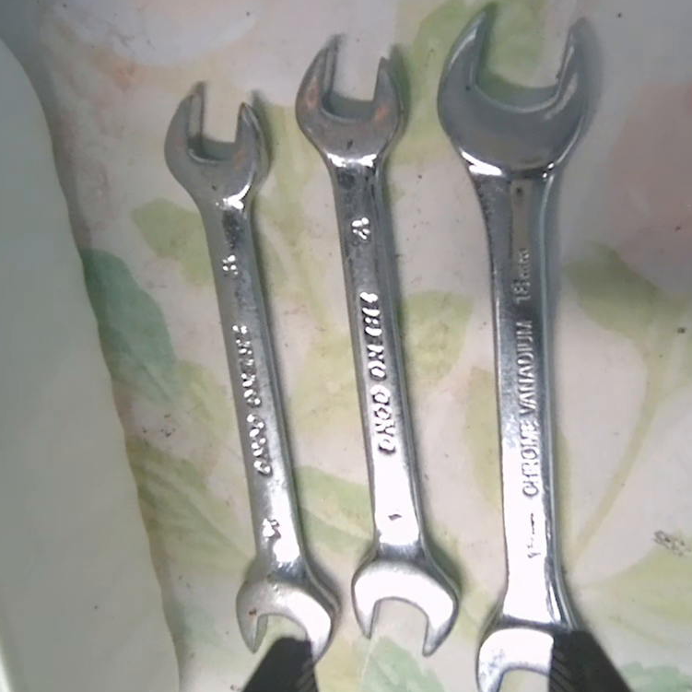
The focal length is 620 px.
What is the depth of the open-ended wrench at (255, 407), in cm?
16.7
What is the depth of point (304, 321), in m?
0.171
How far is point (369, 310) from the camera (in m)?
0.165
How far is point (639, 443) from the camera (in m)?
0.159
